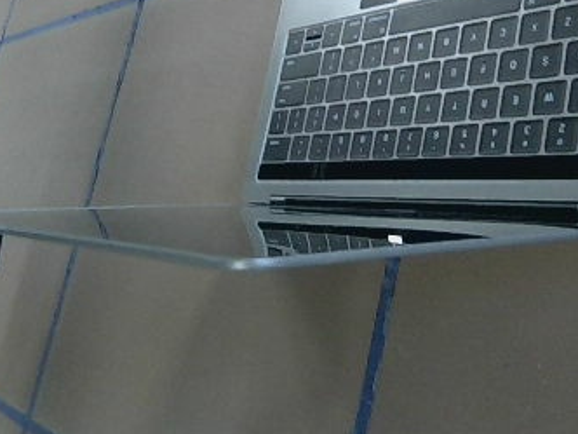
[request] What is the distance between the camera and the surface at (138, 372)?
[reply] 599 mm.
[request] What is the distance between the camera and the surface at (223, 133)?
[reply] 588 mm.
[request] What is the distance between the camera and the surface at (476, 222)?
[reply] 359 mm.
